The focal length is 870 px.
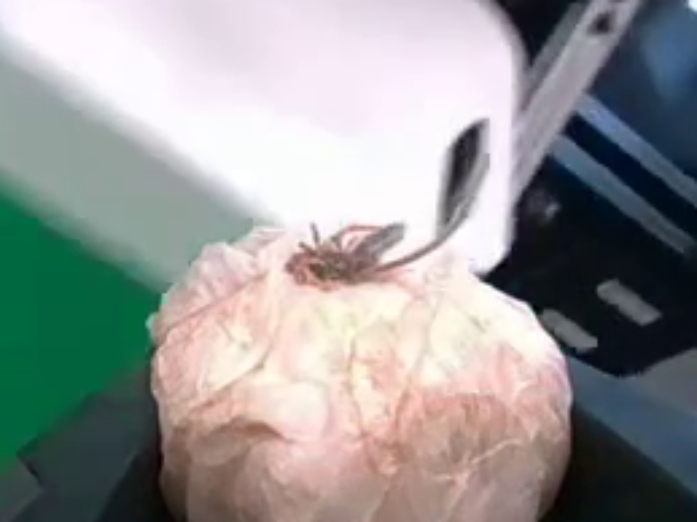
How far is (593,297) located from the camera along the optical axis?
555 mm

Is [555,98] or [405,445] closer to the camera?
[405,445]

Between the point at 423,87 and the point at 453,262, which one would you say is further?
the point at 423,87

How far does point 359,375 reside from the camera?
8.0 cm

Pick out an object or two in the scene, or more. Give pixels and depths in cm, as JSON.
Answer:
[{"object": "whitish mushroom", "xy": [361, 431], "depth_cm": 7.8}]

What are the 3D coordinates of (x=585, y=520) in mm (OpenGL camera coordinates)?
(21, -24, -82)

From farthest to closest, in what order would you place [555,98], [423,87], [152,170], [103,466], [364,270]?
[555,98], [423,87], [152,170], [364,270], [103,466]

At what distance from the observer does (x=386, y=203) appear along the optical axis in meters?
0.32

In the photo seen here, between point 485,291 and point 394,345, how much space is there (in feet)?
0.05

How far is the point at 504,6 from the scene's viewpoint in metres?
0.41

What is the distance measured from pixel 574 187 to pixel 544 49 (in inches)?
4.90

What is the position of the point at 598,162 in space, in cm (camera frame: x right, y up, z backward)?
(14.6, 5.8, -53.1)

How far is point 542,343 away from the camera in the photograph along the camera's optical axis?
0.305ft

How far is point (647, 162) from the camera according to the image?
0.56 metres

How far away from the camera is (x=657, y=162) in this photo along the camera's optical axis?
0.57m

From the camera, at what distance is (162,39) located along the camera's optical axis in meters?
0.32

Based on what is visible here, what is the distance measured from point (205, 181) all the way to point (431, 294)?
15.9 cm

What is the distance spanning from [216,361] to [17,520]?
0.03 m
